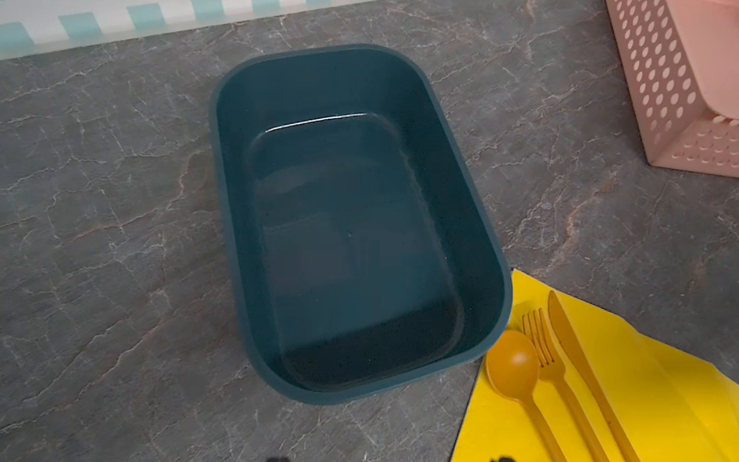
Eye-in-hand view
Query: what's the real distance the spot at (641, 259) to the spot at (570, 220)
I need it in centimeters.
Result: roughly 6.5 cm
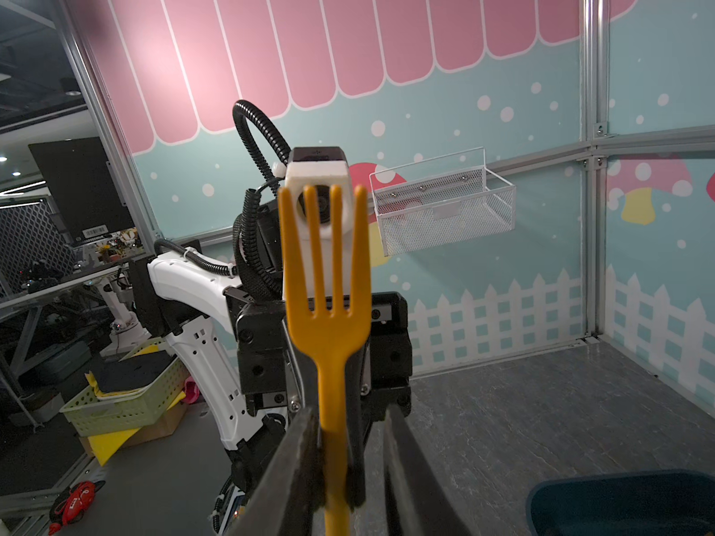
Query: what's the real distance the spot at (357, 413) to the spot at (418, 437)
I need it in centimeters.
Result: roughly 56.8 cm
